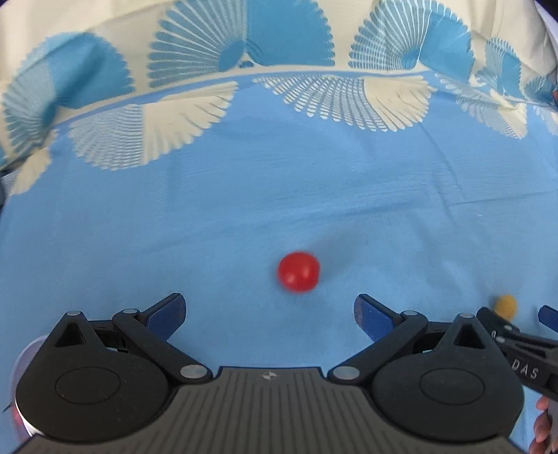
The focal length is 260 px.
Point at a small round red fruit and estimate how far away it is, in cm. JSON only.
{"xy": [298, 271], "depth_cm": 18.0}
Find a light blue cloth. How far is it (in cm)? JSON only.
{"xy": [243, 195], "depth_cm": 23.4}
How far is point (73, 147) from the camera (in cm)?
26.9
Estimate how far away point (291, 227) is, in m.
0.217
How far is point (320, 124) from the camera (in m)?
0.270
